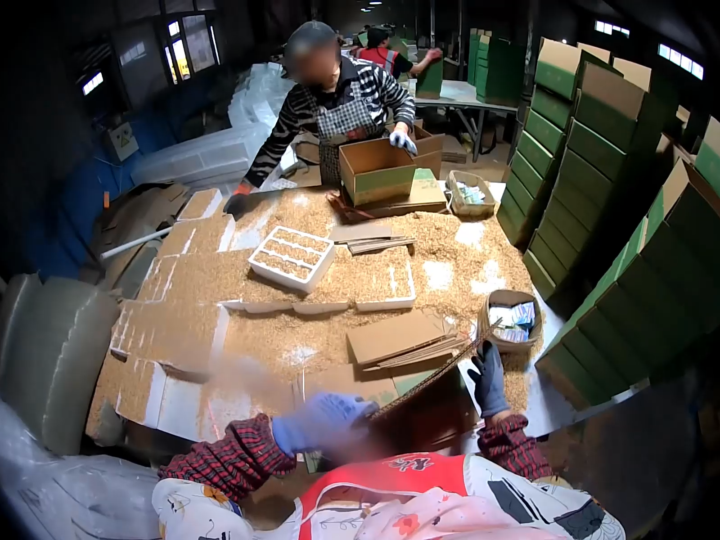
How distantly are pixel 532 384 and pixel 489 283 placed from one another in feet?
1.28

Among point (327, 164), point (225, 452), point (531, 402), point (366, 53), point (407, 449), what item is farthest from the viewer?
point (366, 53)

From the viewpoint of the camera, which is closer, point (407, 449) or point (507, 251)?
point (407, 449)

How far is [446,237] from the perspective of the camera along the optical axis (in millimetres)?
1025

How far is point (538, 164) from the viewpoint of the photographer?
0.75 meters

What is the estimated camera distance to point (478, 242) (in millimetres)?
1038

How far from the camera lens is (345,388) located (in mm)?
671

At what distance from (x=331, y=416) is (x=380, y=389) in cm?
37.7

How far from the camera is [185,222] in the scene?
1.14 metres

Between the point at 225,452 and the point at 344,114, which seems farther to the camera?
the point at 344,114

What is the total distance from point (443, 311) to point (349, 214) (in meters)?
0.54

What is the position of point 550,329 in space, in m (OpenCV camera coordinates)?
(0.662, 0.206, 0.778)

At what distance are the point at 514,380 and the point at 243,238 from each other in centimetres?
117.6

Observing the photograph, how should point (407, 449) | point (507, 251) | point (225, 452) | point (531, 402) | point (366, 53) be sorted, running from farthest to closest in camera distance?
point (366, 53) > point (507, 251) > point (531, 402) > point (407, 449) > point (225, 452)

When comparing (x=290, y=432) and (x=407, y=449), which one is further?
(x=407, y=449)

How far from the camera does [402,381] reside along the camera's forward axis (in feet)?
2.26

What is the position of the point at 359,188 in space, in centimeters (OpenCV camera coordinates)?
(-0.2, -31.0, 101.7)

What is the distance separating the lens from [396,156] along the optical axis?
3.626 ft

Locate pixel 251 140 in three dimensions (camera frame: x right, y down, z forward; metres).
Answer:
(-0.944, -1.128, 2.083)

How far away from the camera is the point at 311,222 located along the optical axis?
3.785 feet

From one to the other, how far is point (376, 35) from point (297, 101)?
1280 mm

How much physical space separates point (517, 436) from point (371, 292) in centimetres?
58.6

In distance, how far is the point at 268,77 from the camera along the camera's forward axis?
93.10 inches
